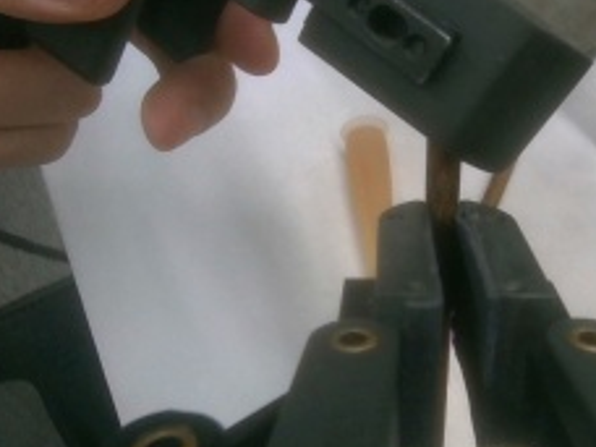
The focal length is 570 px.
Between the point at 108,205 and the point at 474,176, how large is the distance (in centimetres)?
16.1

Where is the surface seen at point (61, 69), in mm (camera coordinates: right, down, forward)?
(-56, -38, 147)

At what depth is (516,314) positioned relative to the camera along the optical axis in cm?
6.4

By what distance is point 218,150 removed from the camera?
26.9 centimetres

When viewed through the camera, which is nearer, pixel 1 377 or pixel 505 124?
pixel 505 124

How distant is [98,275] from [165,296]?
1.30 inches

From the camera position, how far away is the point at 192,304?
9.32 inches

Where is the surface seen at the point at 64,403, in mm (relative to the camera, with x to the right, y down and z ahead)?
(-121, 95, 327)

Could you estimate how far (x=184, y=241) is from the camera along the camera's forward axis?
0.823 ft

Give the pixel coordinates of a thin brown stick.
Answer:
(440, 173)

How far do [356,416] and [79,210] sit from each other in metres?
0.244

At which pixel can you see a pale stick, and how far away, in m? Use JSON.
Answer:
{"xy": [367, 179], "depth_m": 0.243}

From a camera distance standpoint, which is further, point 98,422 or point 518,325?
point 98,422

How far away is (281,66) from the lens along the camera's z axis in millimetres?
284

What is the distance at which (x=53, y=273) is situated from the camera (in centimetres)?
103.3

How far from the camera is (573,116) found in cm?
23.5

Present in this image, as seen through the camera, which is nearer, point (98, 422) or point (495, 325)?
point (495, 325)

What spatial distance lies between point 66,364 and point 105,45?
0.277 meters

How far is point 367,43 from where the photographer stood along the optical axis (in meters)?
0.086
